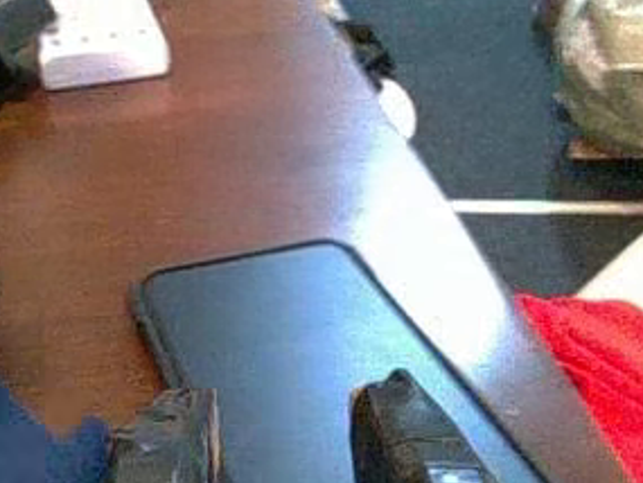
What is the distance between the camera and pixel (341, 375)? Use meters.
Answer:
Approximately 0.245 meters.
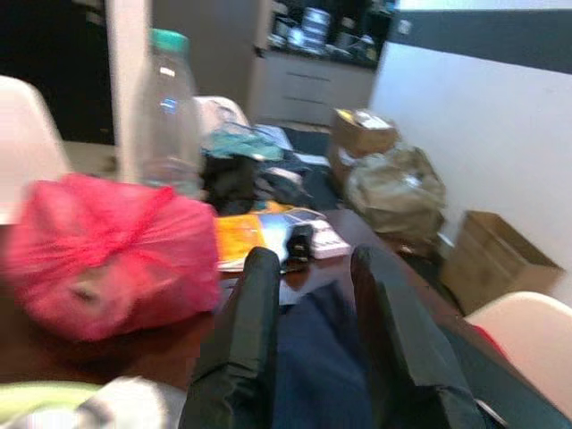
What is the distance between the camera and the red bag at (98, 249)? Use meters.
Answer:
Approximately 0.312 meters.
